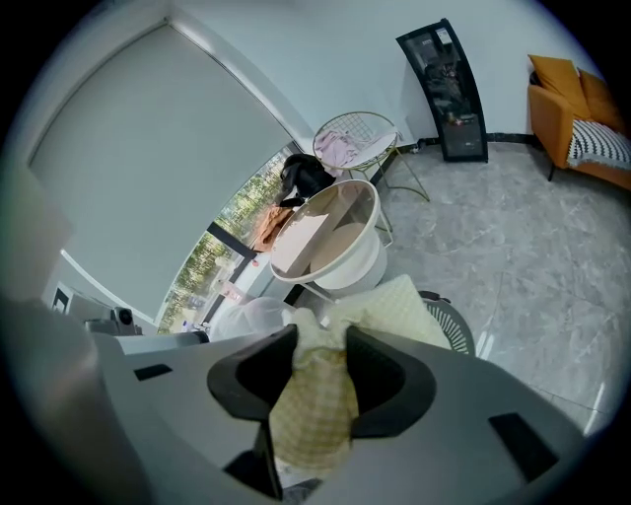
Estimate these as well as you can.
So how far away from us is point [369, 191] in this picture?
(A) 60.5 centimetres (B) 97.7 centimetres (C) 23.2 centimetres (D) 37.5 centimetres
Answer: A
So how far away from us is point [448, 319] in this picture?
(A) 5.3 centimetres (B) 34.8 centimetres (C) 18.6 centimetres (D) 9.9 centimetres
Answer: B
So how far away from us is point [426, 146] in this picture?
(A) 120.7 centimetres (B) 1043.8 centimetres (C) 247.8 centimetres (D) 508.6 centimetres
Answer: A
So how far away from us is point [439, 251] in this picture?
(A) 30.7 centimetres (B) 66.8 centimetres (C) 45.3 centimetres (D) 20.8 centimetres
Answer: B
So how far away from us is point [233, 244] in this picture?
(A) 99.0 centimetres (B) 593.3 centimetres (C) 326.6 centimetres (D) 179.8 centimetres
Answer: A
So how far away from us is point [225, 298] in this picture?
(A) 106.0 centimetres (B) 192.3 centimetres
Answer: A
